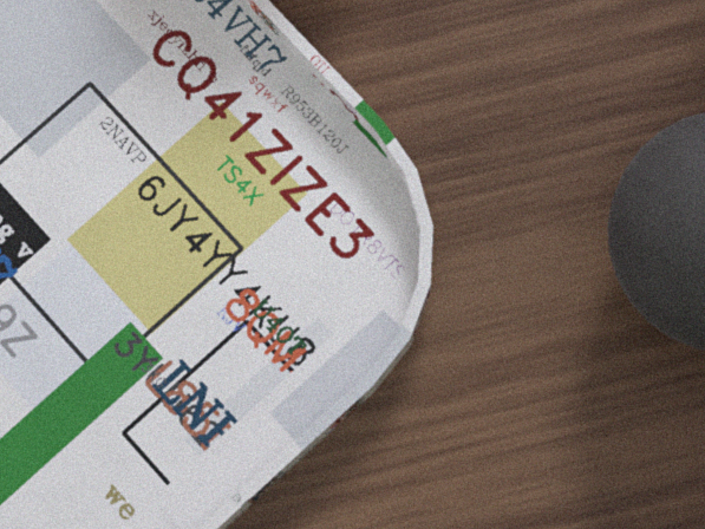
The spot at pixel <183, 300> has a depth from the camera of 43.0 cm.
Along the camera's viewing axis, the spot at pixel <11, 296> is 43.2 cm out.
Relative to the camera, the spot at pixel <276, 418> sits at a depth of 42.4 cm.
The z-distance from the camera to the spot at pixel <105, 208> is 43.5 cm.
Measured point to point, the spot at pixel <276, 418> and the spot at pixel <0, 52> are 11.8 cm apart.
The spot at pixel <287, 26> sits 42.9 cm from the camera.
